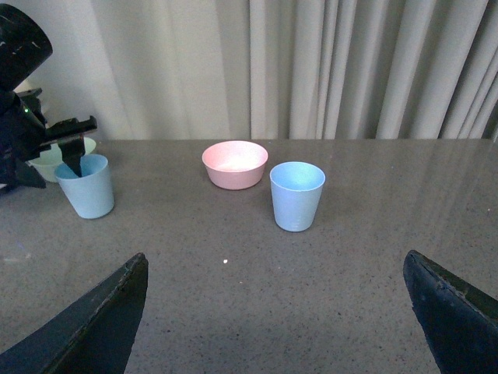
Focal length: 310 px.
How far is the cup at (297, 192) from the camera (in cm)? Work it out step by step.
True size: about 10.4 cm
Opposite edges: (297, 161), (297, 231)
Apparent size = 231 - 161 = 70 px
Distance = focal length * true size / apparent size = 310 * 10.4 / 70 = 46.1 cm
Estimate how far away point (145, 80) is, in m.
0.685
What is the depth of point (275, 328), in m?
0.333
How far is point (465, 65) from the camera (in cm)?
63.3
